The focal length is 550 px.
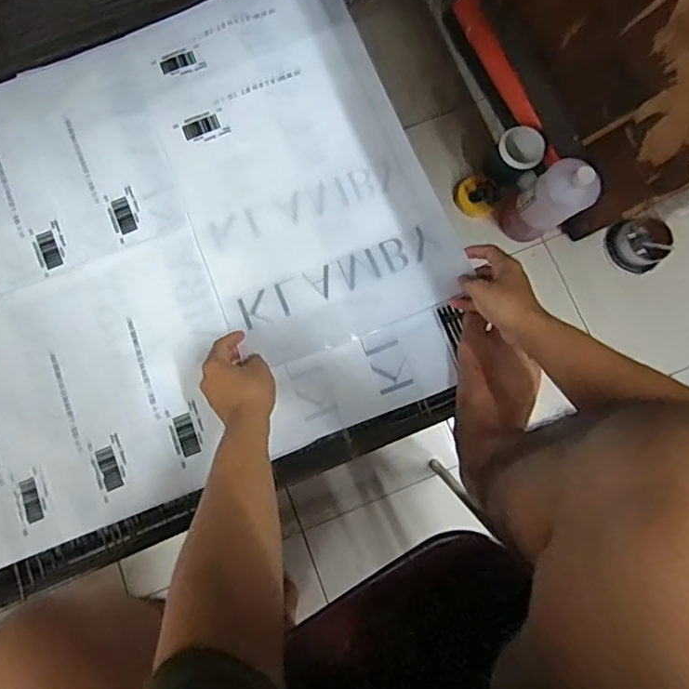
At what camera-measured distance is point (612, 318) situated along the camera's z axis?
41.58 inches

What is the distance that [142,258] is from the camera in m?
0.66

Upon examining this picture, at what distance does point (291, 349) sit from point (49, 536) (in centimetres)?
34.5

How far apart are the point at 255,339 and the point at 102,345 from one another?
0.607 ft

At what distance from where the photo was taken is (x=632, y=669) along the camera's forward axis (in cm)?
25.6

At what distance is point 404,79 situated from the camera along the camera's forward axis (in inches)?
42.65

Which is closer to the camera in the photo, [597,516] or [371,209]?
[597,516]

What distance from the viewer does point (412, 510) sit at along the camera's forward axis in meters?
1.00

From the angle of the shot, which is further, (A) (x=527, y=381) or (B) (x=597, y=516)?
(A) (x=527, y=381)

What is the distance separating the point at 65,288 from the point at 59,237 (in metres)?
0.07

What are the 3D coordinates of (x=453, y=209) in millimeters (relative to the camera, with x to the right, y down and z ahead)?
(199, -256, 1018)

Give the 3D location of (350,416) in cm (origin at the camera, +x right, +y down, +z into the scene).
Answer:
(0.3, 8.0, 66.2)

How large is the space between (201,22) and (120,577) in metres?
0.87

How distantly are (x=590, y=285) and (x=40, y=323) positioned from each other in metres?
0.93

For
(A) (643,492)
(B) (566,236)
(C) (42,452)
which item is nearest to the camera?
(A) (643,492)

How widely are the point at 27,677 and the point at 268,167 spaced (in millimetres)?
551

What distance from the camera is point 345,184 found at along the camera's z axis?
68.2cm

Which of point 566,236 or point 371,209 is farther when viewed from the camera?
point 566,236

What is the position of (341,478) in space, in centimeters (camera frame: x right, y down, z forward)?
(-1.1, 22.4, 98.5)

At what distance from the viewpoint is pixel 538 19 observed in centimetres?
79.7

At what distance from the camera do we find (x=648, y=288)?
1.06 meters

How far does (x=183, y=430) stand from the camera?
2.124ft

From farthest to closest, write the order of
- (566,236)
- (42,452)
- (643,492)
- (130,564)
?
(566,236) > (130,564) > (42,452) > (643,492)
